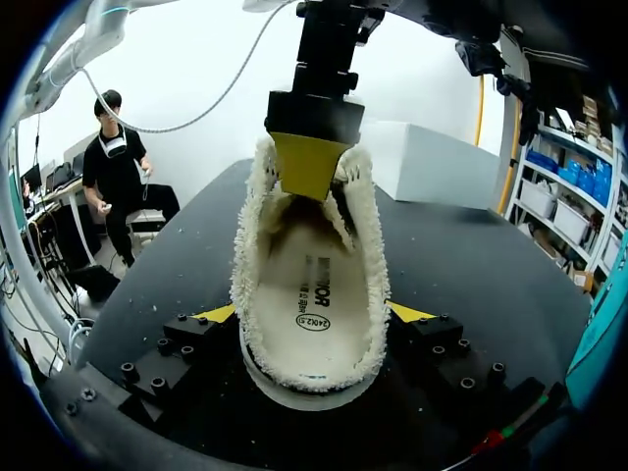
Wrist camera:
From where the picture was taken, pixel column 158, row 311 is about four inches away.
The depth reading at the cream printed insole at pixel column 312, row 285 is five inches.
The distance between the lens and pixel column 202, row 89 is forty inches.
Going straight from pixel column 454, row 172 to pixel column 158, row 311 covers nineteen inches.
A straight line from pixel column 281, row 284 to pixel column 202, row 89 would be sixty-one inches long.
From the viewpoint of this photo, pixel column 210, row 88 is forty inches away.
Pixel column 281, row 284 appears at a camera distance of five inches.
